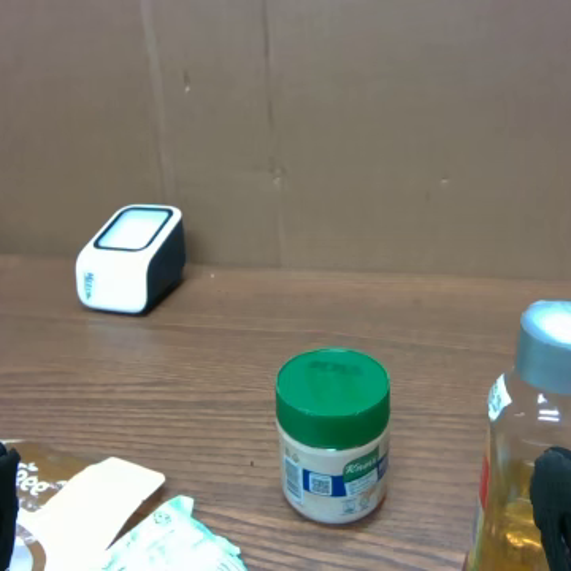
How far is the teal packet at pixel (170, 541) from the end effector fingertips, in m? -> 0.211 metres.
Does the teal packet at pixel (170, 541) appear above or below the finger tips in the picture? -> Below.
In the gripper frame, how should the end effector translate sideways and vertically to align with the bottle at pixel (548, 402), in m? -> Right 0.096 metres, down 0.047 metres.
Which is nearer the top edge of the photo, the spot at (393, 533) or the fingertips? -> The fingertips.
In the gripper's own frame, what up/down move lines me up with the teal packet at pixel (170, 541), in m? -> Down 0.165 metres.
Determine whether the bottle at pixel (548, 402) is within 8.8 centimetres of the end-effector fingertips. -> no
